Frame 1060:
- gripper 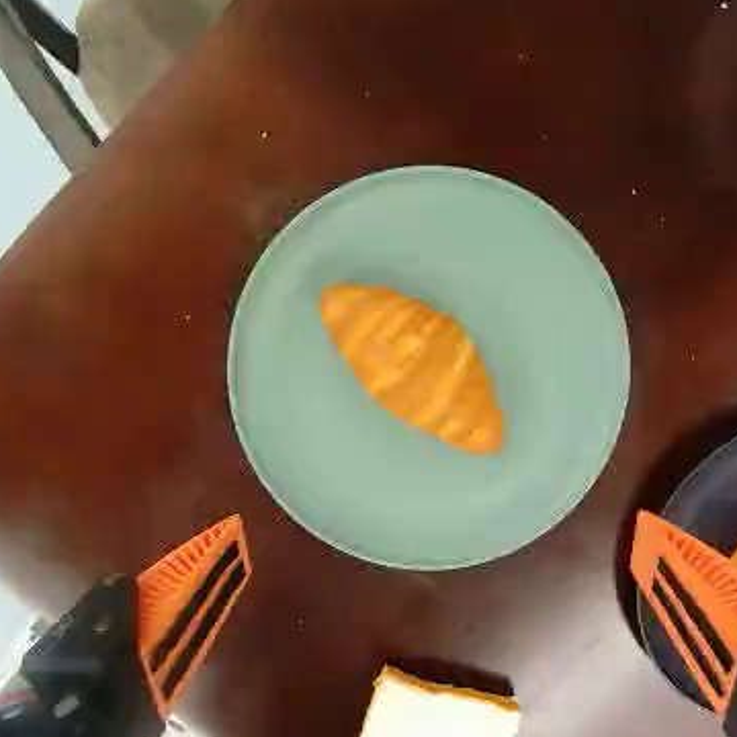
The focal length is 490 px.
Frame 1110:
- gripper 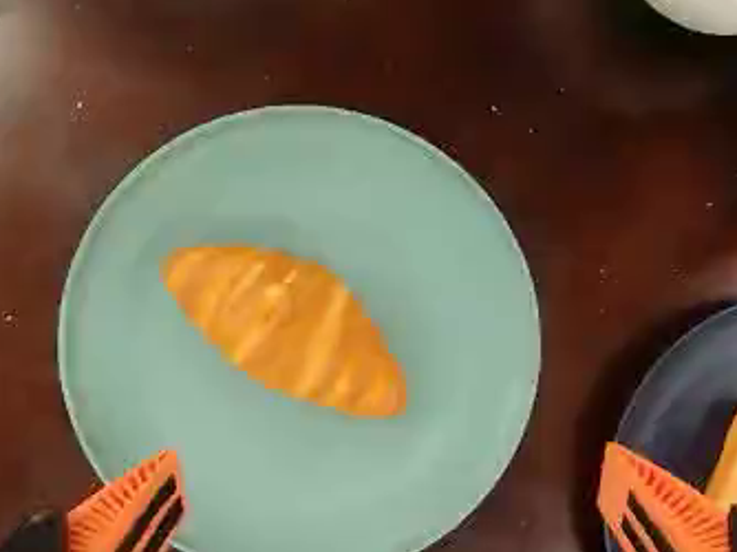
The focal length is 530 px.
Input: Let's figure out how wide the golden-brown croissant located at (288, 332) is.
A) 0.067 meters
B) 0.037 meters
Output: A)
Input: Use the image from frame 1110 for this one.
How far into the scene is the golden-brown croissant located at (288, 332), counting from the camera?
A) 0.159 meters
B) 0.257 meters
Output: B)
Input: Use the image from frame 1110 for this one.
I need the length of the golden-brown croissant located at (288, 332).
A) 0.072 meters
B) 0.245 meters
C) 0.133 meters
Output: C)
